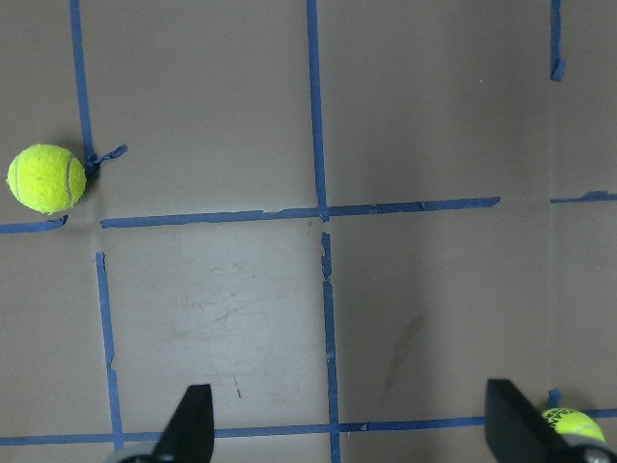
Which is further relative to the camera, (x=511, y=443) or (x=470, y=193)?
(x=470, y=193)

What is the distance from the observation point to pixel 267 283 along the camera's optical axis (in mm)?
478

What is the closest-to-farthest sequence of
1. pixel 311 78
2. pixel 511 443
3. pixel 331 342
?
pixel 511 443
pixel 311 78
pixel 331 342

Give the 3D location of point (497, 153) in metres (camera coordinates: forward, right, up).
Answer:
(0.461, 0.192, 0.079)

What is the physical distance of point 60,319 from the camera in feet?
1.59

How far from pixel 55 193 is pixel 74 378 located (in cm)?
21.3

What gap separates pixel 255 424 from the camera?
495 mm

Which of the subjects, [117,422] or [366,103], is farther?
[117,422]

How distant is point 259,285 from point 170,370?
0.454 ft

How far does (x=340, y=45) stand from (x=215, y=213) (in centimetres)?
21.5

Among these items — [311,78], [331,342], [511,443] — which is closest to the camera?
[511,443]

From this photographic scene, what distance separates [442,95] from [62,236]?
0.43 metres

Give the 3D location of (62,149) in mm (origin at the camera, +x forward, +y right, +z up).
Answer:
(432, -243, 79)

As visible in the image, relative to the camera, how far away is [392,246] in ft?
1.55

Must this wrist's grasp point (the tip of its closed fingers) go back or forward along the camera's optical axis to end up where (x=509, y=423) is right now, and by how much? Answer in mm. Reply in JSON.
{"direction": "back", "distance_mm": 33}

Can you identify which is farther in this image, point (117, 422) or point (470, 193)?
point (117, 422)

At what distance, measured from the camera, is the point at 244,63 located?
17.86 inches

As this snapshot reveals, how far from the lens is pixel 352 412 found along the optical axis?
49.2cm

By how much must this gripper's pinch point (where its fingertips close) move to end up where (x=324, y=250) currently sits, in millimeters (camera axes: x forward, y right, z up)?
(313, 1, 38)

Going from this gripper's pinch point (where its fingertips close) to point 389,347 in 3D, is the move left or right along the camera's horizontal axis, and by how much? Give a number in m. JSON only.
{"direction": "right", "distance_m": 0.072}

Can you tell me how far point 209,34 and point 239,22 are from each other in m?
0.03

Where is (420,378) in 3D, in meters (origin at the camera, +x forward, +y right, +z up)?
(0.488, 0.118, -0.162)

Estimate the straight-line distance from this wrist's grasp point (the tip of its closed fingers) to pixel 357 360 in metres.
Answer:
0.34

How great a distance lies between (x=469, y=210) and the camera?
0.47m

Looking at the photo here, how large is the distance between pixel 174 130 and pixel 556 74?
0.40 metres

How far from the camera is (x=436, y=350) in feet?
1.59

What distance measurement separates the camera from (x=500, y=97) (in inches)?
17.93
